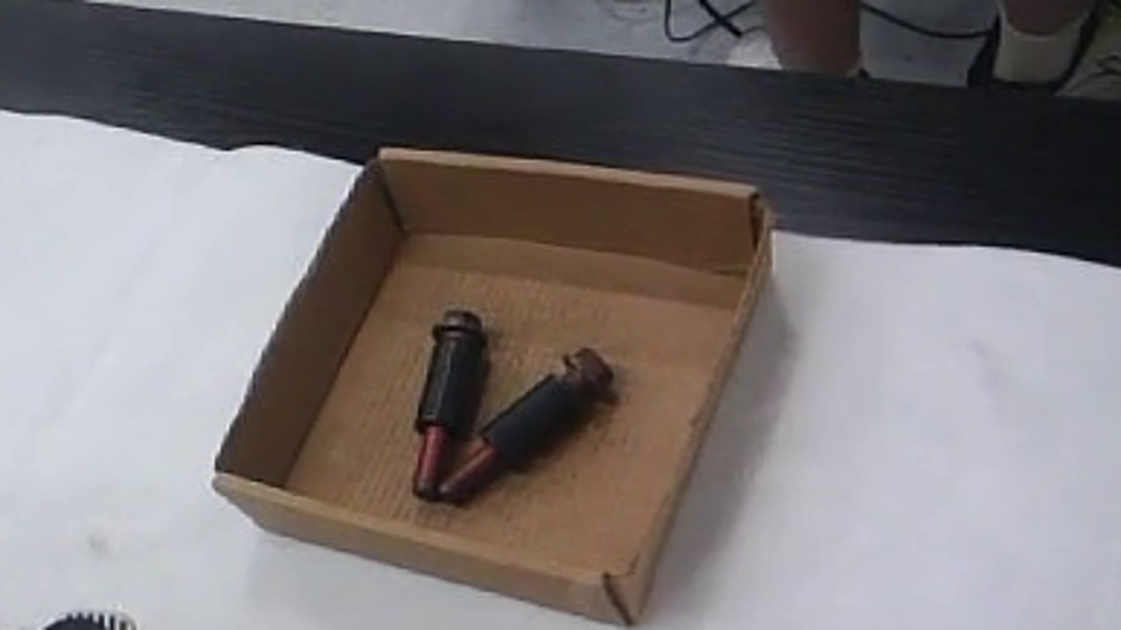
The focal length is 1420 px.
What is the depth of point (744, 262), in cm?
50.5
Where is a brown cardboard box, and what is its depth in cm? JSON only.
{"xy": [625, 265], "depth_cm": 53.0}
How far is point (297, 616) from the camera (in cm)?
50.8
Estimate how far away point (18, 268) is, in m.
0.642
